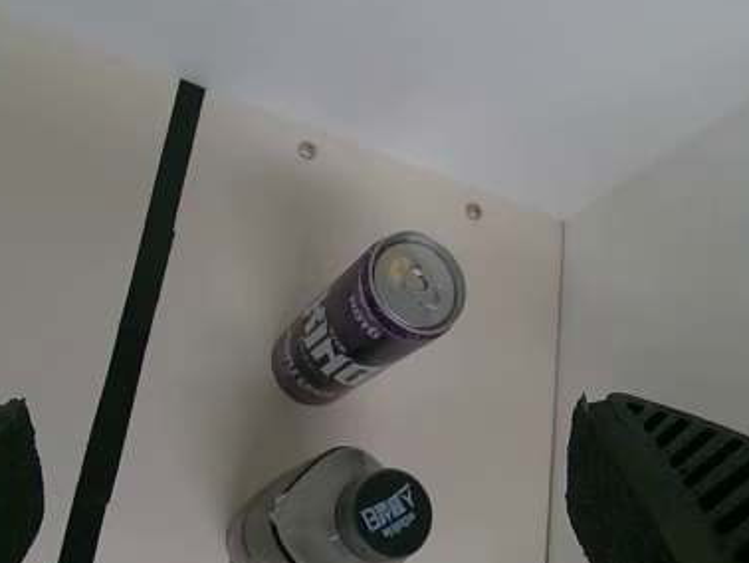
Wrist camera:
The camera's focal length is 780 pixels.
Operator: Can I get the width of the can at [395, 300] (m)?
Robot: Best guess: 0.052 meters.
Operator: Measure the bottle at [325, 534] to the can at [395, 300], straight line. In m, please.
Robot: The distance is about 0.117 meters.
